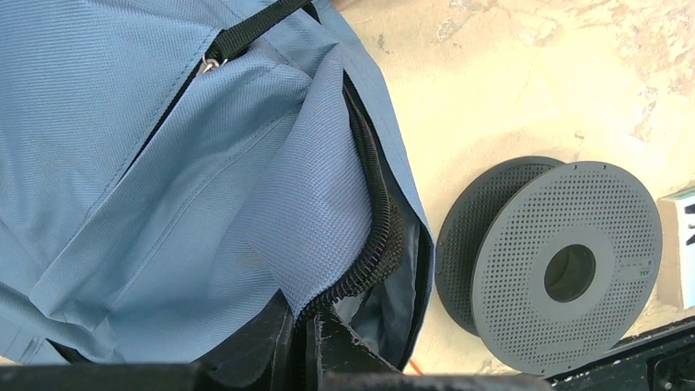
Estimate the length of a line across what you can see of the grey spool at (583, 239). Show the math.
Actual size ~ 19.8 cm
Edge pixels: (504, 363), (627, 172)
Size in the image = sqrt((627 - 504)**2 + (363 - 172)**2) = 227 px
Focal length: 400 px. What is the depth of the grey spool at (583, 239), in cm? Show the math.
Depth = focal length * actual size / size in the image = 400 * 19.8 / 227 = 34.9 cm
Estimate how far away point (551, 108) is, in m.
0.384
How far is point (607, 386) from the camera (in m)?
0.482
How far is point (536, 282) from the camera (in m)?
0.345
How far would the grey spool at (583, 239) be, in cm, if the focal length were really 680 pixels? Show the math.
Depth = focal length * actual size / size in the image = 680 * 19.8 / 227 = 59.3 cm
